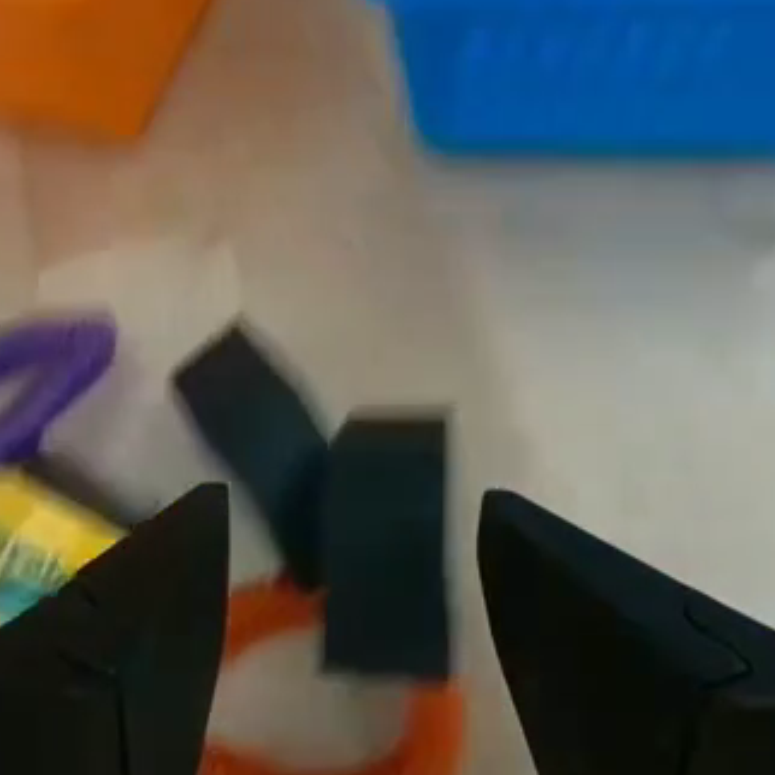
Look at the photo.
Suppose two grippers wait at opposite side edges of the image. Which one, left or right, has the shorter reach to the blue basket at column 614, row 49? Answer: right
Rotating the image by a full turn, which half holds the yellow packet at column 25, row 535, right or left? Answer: left
